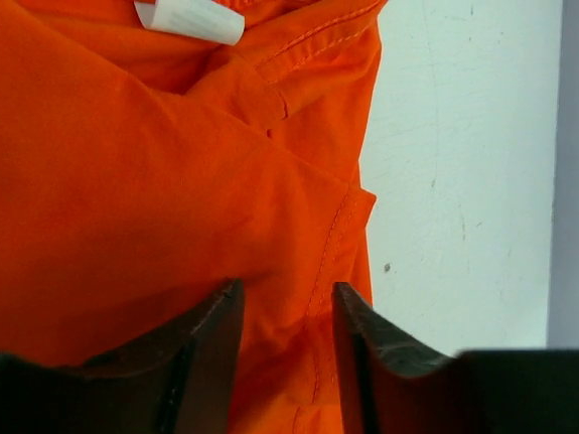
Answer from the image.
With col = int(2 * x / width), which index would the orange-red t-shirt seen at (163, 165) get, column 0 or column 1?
column 0

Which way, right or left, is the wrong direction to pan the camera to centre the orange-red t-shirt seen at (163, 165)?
right

